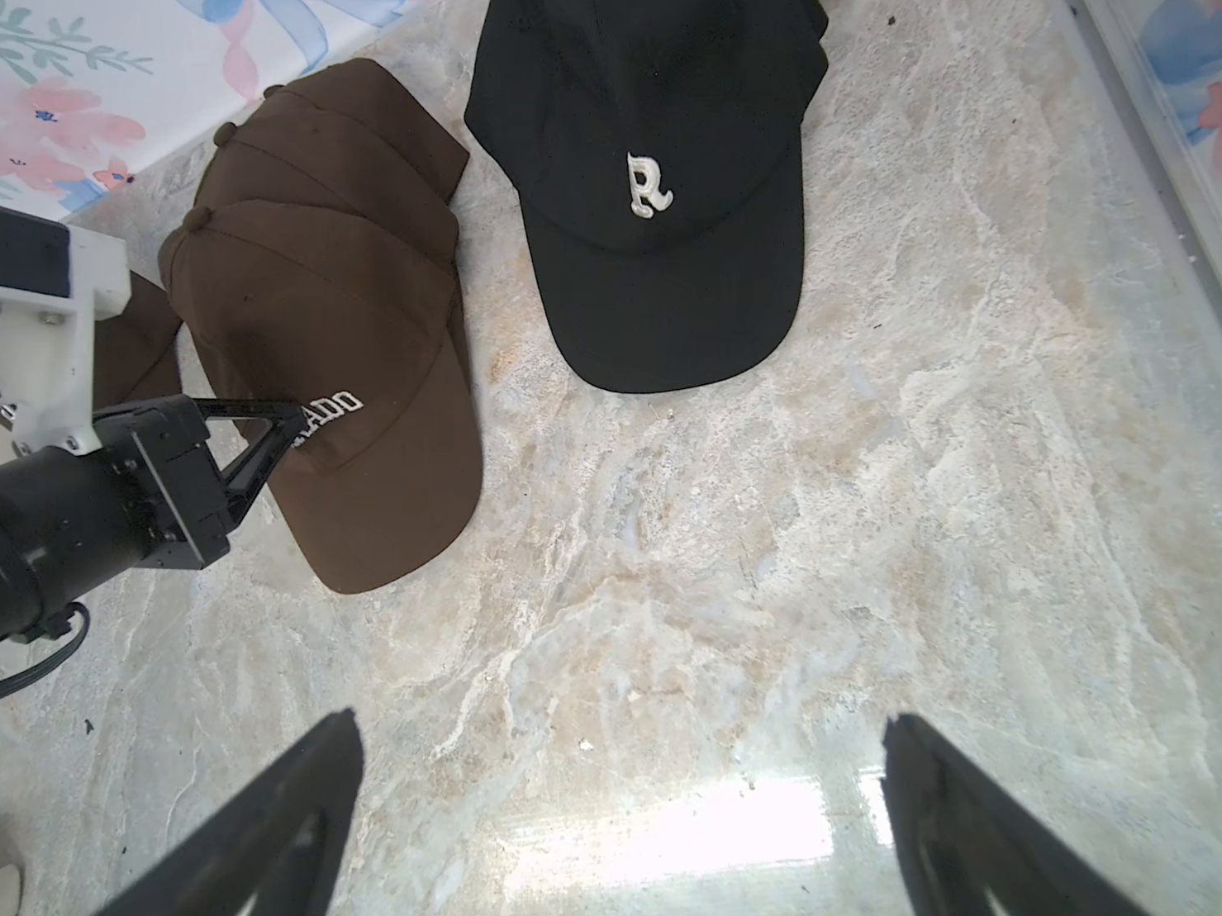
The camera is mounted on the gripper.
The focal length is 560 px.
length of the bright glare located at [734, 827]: 191 mm
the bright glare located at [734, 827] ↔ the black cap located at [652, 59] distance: 381 mm
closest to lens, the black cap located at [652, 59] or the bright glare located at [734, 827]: the black cap
